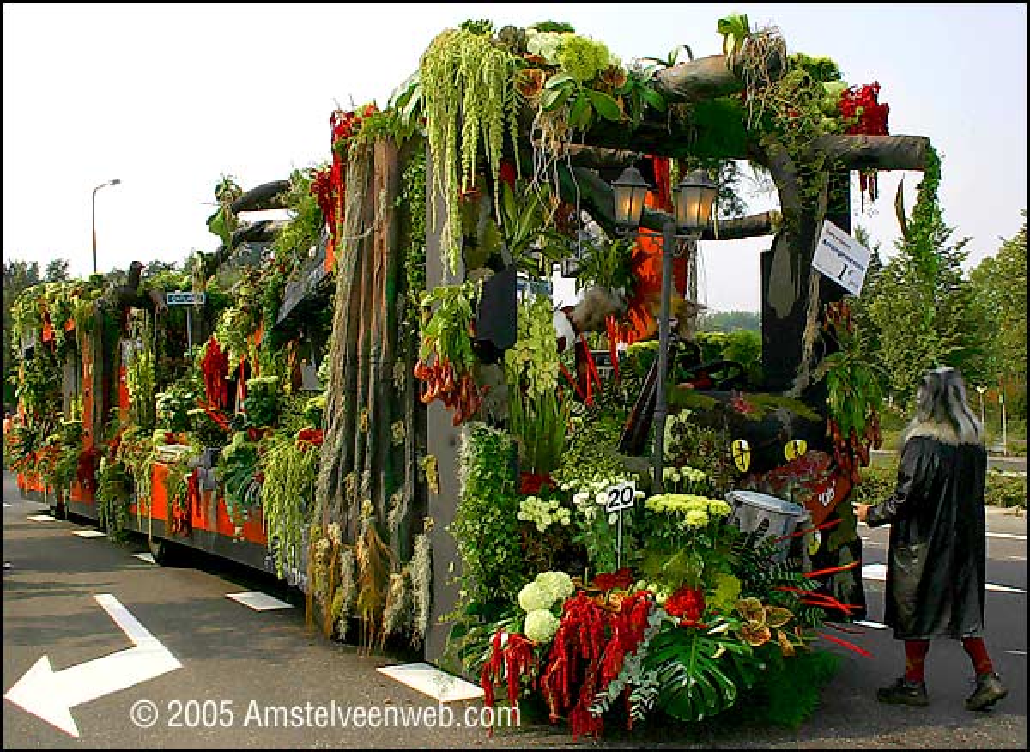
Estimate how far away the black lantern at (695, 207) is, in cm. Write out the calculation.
Endpoints: (698, 168), (682, 235)
Physical span ≈ 41.3 cm
Apparent span = √((698 − 682)² + (235 − 168)²) = 69 px
Focal length ≈ 1110 px
Depth = focal length × physical span / apparent span = 1110 × 41.3 / 69 = 664.4 cm
